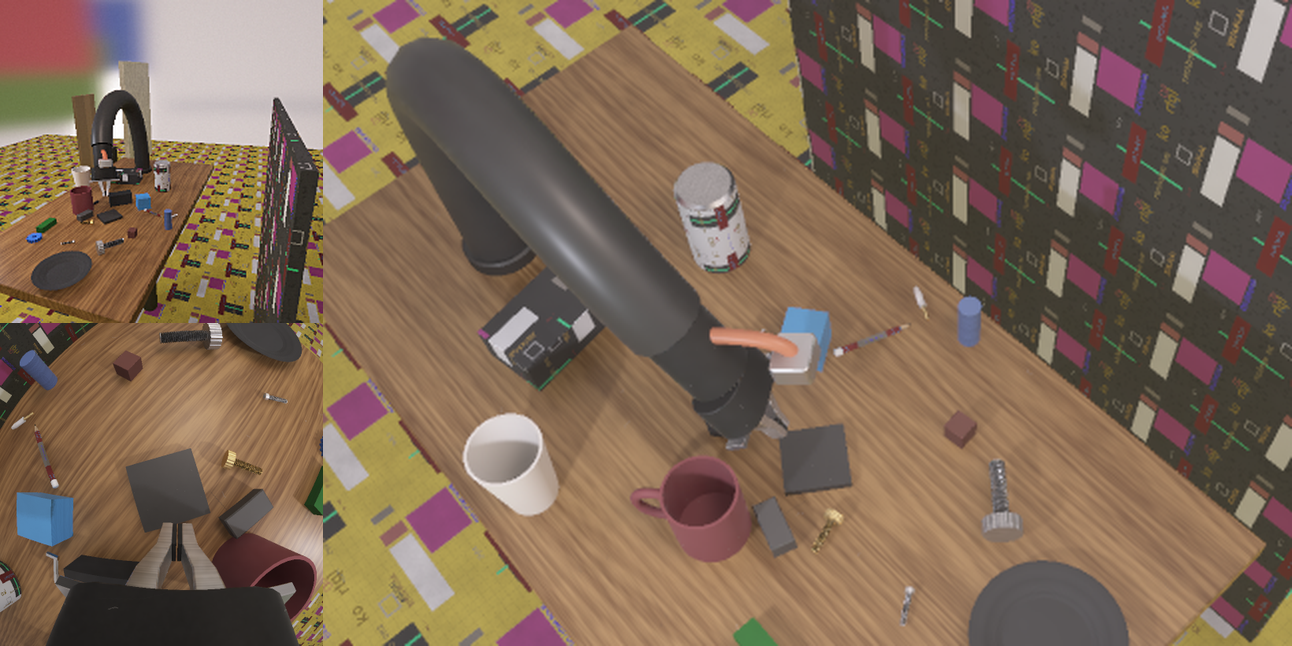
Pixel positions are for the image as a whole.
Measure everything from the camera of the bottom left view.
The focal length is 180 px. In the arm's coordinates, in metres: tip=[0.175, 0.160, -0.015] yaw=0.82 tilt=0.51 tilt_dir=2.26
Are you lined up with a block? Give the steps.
Block: at (246, 513)
Going straight down, the gripper lands at: (173, 516)
Gap right in the picture: about 0.069 m
Gap up in the picture: about 0.005 m
Picture right, in the arm's axes = (cos(yaw), sin(yaw)) = (cos(0.82), sin(0.82)) = (0.682, 0.731)
Picture up, in the arm's axes = (-sin(yaw), cos(yaw)) = (-0.731, 0.682)
Move = gap right * picture right + gap up * picture up = 0.069 * (0.682, 0.731) + 0.005 * (-0.731, 0.682) = (0.043, 0.054) m
Target = tip + move = (0.175, 0.160) + (0.043, 0.054) = (0.218, 0.214) m
Distance to move = sqrt(0.043^2 + 0.054^2) = 0.069 m
Lined up (within 0.02 m)? 0.069 >= 0.02, so no
